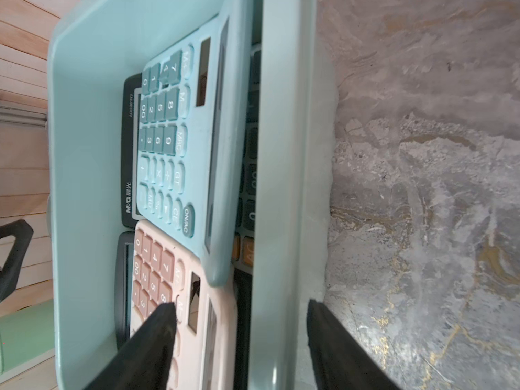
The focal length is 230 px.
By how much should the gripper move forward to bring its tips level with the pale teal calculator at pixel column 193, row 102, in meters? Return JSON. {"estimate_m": 0.082}
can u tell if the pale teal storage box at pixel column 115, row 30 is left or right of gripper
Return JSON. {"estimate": "left"}
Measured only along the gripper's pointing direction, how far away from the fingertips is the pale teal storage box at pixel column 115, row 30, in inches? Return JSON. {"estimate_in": 4.9}
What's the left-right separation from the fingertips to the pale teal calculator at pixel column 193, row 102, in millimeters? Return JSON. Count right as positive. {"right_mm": -31}
